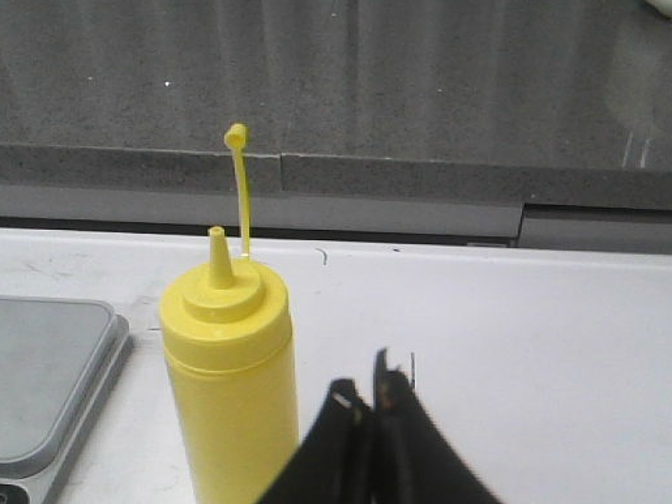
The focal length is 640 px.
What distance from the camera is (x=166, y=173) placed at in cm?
58.5

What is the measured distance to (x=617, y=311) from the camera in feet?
1.77

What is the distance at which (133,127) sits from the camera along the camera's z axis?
611mm

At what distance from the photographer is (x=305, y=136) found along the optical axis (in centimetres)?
59.6

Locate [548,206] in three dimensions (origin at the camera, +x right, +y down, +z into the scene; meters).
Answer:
(0.198, -0.042, 0.593)

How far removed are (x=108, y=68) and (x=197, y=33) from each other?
0.473 feet

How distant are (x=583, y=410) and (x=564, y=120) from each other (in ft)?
0.98

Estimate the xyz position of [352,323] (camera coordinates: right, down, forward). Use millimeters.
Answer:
(14, 59, 528)

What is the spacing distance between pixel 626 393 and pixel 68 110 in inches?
21.94

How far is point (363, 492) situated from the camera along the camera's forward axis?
8.7 centimetres

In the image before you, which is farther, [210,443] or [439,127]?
[439,127]

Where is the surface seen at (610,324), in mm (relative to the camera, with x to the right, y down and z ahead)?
(226, 60, 525)

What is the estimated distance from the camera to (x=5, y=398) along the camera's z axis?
42.0 centimetres

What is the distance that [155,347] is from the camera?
506 mm

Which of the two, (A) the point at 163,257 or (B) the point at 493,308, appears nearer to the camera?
(B) the point at 493,308

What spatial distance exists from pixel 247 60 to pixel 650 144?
1.449ft

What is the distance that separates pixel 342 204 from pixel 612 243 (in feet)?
0.85

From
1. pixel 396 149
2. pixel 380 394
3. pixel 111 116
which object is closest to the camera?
pixel 380 394

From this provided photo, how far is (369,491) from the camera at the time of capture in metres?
0.10

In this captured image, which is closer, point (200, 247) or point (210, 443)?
point (210, 443)

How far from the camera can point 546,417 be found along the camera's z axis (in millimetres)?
449

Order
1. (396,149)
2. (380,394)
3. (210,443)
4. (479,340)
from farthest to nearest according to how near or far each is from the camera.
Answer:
(396,149), (479,340), (210,443), (380,394)

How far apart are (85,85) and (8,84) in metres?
0.08
